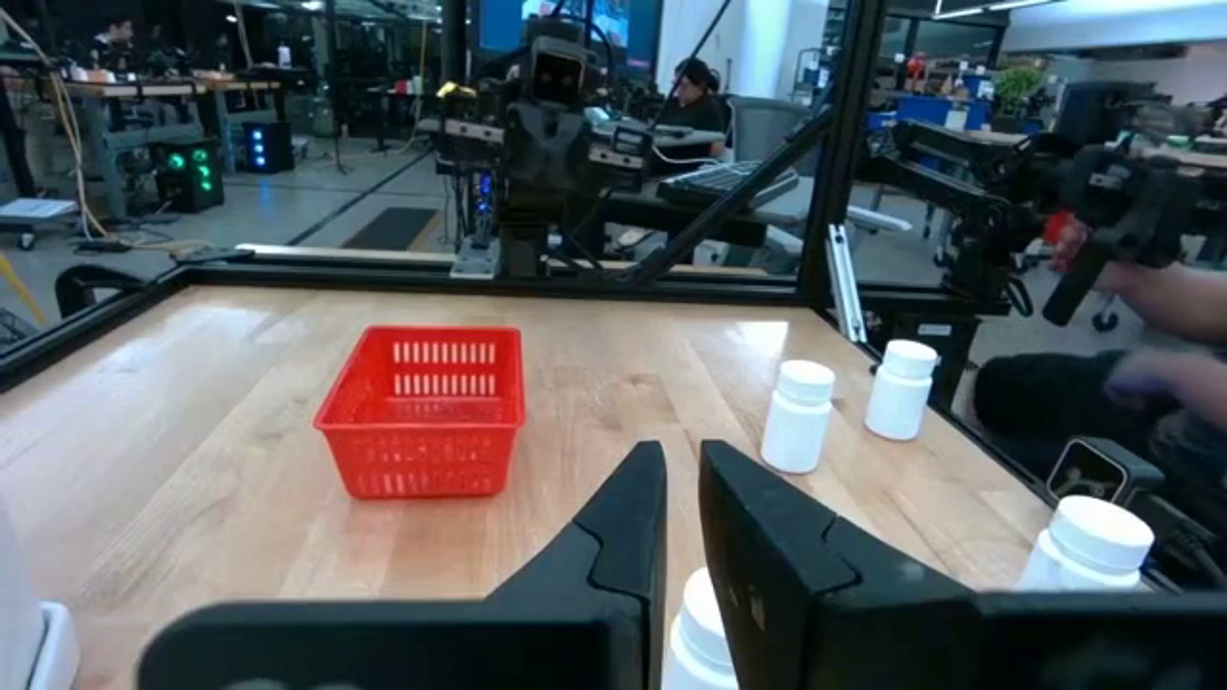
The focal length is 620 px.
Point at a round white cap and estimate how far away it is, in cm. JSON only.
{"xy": [1097, 529], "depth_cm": 27.7}
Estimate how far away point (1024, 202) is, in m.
0.745
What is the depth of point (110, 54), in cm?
332.3
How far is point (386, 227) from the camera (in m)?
3.617
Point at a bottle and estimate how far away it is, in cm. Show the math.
Location: (798, 414)
Edge pixels: (769, 410), (827, 423)
Apparent span = sqrt((827 - 769)^2 + (423 - 410)^2) = 59 px
True span: about 3.9 cm
Depth = focal length * true span / apparent span = 620 * 3.9 / 59 = 41.0 cm
